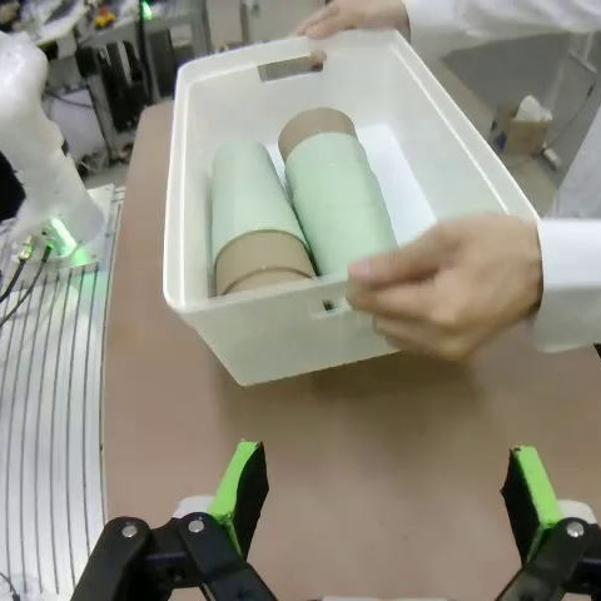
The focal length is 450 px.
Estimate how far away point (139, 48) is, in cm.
168.8
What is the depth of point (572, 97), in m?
2.834
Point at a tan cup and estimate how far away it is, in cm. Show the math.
Pixel: (258, 253)
Endpoints: (216, 267), (305, 250)
Size in pixels = √((305 - 216)² + (267 - 250)²) = 91 px
True size ≈ 6.9 cm
Distance from the camera = focal length × true size / size in pixels = 450 × 6.9 / 91 = 34.1 cm
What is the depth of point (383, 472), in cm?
43.3
